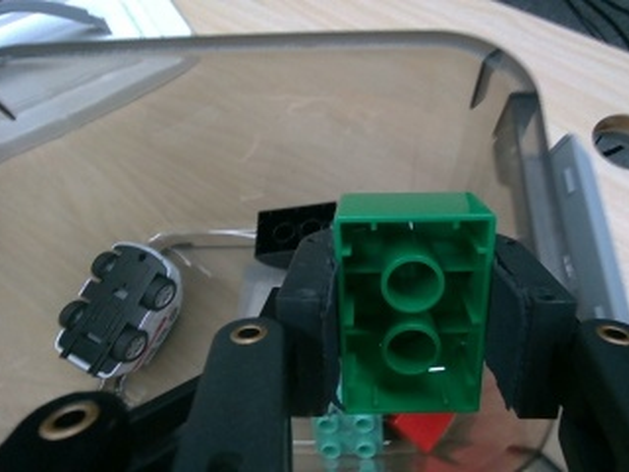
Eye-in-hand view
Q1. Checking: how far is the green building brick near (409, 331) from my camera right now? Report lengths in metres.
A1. 0.092 m from the camera.

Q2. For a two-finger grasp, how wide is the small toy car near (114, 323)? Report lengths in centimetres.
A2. Just about 4.7 cm.

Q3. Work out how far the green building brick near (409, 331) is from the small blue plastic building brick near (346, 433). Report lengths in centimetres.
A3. roughly 12.6 cm

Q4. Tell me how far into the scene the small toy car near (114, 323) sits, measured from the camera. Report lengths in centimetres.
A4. Depth: 21.0 cm.

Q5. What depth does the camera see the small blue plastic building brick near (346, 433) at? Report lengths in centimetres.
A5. Its depth is about 19.5 cm.

